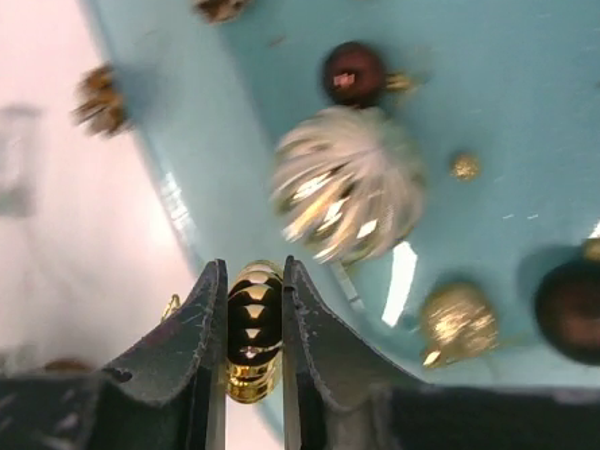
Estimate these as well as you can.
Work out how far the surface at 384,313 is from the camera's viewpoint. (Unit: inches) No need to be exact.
I'd say 12 inches.
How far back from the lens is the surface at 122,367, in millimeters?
77 millimeters from the camera.
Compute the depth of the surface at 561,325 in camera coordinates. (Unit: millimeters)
Estimated at 243 millimeters.
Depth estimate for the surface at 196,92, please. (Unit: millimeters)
I'd estimate 324 millimeters.
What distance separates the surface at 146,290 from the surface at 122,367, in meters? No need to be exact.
Approximately 0.29 meters.
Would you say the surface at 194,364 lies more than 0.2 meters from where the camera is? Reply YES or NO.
NO
